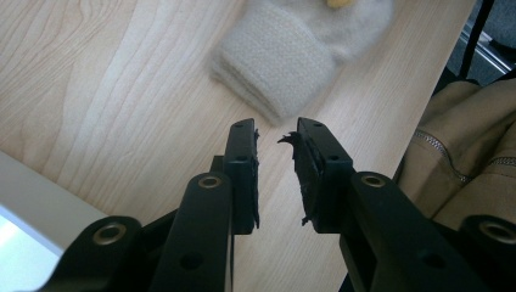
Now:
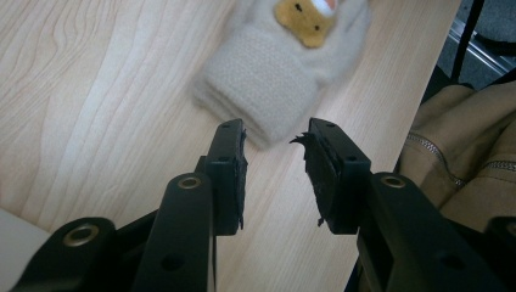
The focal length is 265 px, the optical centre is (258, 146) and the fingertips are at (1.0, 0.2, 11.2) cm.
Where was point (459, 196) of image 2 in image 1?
[464, 193]
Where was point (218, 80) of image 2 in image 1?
[231, 56]
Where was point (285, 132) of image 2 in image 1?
[295, 109]
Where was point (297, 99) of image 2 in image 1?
[309, 76]
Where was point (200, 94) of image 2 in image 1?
[218, 67]
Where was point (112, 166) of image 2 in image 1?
[129, 132]
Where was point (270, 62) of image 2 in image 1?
[283, 38]
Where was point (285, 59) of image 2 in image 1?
[298, 35]
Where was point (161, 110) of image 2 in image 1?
[179, 82]
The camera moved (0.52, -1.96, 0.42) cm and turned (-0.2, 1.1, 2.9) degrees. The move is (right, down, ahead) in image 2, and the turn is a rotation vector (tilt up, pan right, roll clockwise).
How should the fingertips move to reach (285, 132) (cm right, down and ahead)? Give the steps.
Same point in image 1: (295, 109)
Lens distortion: small
With the camera's turn undone = (295, 109) rotated by (0.2, -1.1, -2.9) degrees = (288, 106)
Disparity in y = 106 - 132 = -26 px
Pixels from centre = 106 - 146 = -40 px
Depth = (focal length × move down - pixels from centre × move ahead) / disparity = (265 × (-1.96) - (-40) × 0.42) / (-26) = (-519.4 - (-16.8)) / (-26) = -502.6 / (-26) = 19.3 cm
Right of the camera = (x - centre x) × depth / focal length = (285 - 258) × 19.3 / 265 = 2.0 cm
Down from the camera = (y - centre y) × depth / focal length = (132 - 146) × 19.3 / 265 = -1.0 cm
Offset = (right, down, depth) - fingertips = (2.0, -1.0, 19.3) - (1.0, 0.2, 11.2) = (1.0, -1.2, 8.1) cm
Would the fingertips close on that exact spot? no
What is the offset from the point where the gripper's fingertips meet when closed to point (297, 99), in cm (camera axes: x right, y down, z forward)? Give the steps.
Same point in image 1: (309, 76)
Lens distortion: small
With the camera's turn undone = (309, 76) rotated by (0.2, -1.1, -2.9) degrees = (300, 73)
Disparity in y = 73 - 99 = -26 px
Pixels from centre = 73 - 146 = -73 px
Depth = (focal length × move down - pixels from centre × move ahead) / disparity = (265 × (-1.96) - (-73) × 0.42) / (-26) = (-519.4 - (-30.66)) / (-26) = -488.74 / (-26) = 18.8 cm
Right of the camera = (x - centre x) × depth / focal length = (297 - 258) × 18.8 / 265 = 2.8 cm
Down from the camera = (y - centre y) × depth / focal length = (99 - 146) × 18.8 / 265 = -3.3 cm
Offset = (right, down, depth) - fingertips = (2.8, -3.3, 18.8) - (1.0, 0.2, 11.2) = (1.8, -3.5, 7.6) cm
Would the fingertips close on that exact spot? no
